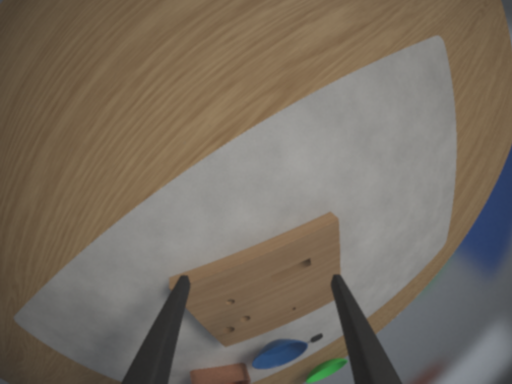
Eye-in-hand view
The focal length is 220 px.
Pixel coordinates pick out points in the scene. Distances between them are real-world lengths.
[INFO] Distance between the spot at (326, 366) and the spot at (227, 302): 15 inches
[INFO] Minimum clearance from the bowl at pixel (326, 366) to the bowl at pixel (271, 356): 7 inches
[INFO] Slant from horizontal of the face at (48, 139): 0 deg
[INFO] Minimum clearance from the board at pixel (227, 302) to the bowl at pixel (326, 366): 11 inches
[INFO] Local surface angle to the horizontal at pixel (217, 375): 90 deg
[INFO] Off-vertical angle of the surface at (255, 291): 90 deg
